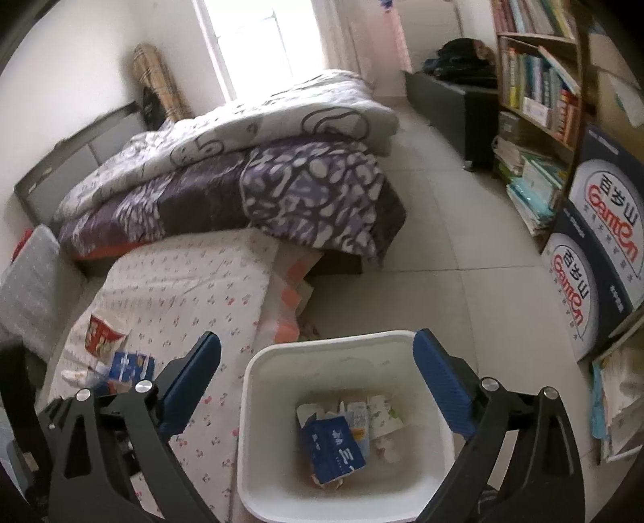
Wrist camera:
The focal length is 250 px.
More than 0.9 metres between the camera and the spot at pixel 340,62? Yes.
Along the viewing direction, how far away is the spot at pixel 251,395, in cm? 26.1 centimetres.
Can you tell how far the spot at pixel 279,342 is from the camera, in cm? 35.0 centimetres.
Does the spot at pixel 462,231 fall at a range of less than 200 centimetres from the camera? Yes.
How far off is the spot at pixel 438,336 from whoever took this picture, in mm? 510 millimetres.
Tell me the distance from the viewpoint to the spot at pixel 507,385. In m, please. 0.379 metres.
